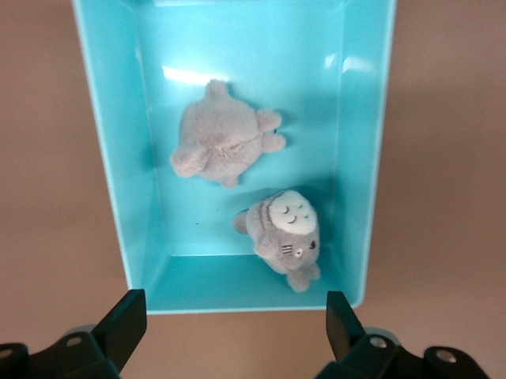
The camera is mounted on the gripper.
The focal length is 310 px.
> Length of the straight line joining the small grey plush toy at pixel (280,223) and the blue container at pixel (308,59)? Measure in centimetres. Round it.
18 centimetres
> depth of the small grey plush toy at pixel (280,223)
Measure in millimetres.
326 millimetres
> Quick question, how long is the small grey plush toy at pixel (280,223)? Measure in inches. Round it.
4 inches
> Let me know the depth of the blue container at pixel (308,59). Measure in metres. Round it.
0.33 metres
